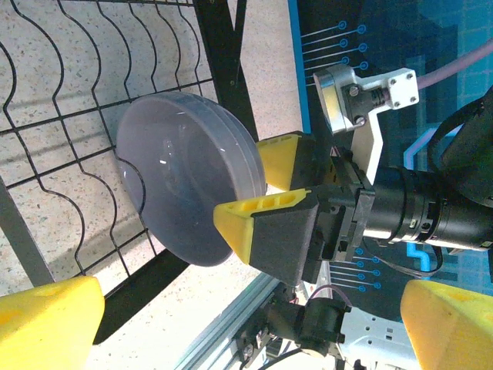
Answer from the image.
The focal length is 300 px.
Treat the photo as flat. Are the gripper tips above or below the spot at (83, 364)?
above
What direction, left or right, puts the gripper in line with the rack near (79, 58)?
left
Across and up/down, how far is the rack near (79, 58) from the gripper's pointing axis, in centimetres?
left by 16.1 centimetres, then up by 5.2 centimetres
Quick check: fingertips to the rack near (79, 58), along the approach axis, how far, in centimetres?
around 23.0 centimetres
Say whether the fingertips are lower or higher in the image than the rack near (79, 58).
lower
